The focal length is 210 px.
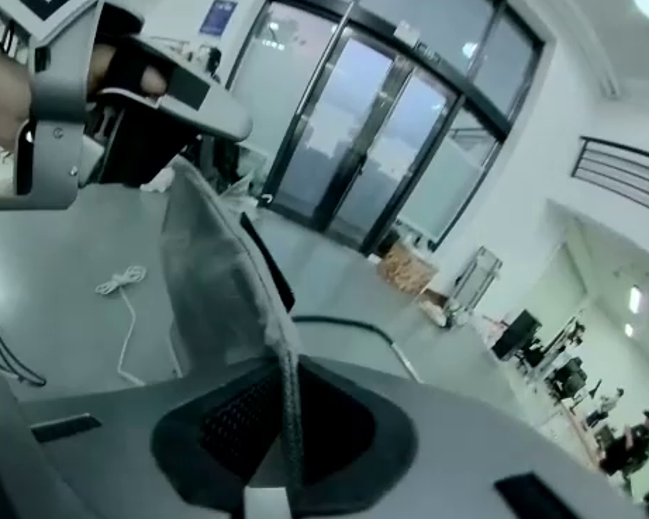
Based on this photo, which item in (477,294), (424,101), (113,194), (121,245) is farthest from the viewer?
(477,294)

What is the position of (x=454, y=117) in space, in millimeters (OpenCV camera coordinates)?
(1682, -1739, 2236)

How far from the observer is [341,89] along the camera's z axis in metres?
2.106

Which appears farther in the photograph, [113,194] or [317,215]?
[317,215]

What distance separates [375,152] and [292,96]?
47.84 inches

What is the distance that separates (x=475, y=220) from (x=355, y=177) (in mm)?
1751

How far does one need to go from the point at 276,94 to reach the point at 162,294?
2464 mm

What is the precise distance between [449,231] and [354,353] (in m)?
2.519

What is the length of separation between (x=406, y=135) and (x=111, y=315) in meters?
3.212

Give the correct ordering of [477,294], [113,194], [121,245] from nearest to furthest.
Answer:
1. [121,245]
2. [113,194]
3. [477,294]

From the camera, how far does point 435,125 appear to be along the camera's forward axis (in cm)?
234.7

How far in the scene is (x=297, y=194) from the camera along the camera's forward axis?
272.7 centimetres

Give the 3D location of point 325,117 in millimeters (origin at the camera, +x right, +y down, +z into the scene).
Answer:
(62, -1685, 2267)

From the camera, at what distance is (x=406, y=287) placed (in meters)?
2.923

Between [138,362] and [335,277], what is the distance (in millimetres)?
1808

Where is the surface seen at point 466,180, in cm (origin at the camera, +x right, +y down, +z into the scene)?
(205.6, -109.3, 274.3)

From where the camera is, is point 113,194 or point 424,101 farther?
point 424,101

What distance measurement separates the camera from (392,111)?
2.260 meters

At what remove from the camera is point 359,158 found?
8.307 ft

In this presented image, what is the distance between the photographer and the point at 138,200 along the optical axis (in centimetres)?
146.8

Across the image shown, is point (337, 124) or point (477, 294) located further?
point (477, 294)

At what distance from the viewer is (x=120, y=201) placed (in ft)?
4.282

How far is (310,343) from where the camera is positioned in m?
1.330
